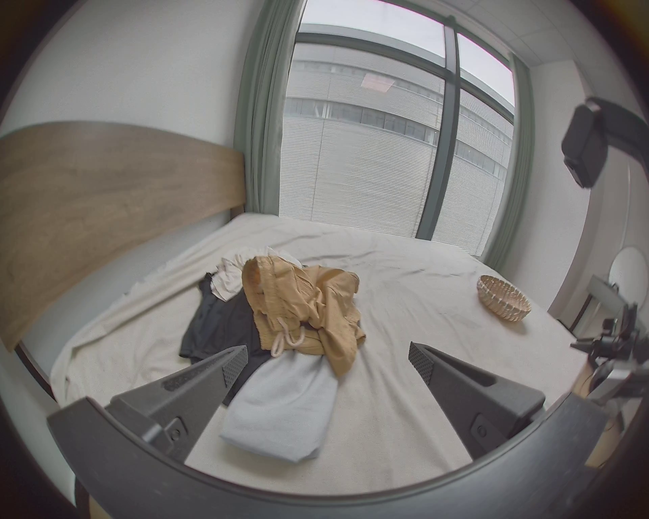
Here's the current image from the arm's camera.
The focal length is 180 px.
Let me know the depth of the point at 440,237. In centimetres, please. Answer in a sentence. The camera is separated from the point at 440,237 by 152.2 centimetres.
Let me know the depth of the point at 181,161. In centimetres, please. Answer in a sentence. The camera is separated from the point at 181,161 by 53.2 centimetres.
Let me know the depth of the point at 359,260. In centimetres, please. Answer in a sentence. The camera is separated from the point at 359,260 by 78.1 centimetres.
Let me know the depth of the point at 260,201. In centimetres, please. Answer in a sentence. The camera is separated from the point at 260,201 by 128.0 centimetres.
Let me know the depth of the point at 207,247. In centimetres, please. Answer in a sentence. The camera is separated from the point at 207,247 by 65.2 centimetres.
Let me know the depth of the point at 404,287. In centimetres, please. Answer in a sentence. The camera is separated from the point at 404,287 by 62.1 centimetres.
